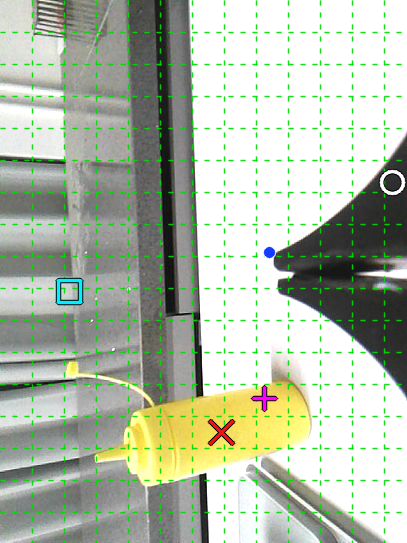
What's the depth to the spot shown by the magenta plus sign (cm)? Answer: about 36.4 centimetres
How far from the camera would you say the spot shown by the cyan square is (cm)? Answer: about 116.8 centimetres
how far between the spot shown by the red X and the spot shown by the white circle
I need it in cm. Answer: about 30.2 centimetres
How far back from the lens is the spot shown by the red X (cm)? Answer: about 33.1 centimetres
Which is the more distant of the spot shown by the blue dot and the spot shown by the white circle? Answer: the spot shown by the blue dot
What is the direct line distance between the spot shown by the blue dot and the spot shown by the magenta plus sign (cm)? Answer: about 15.7 centimetres
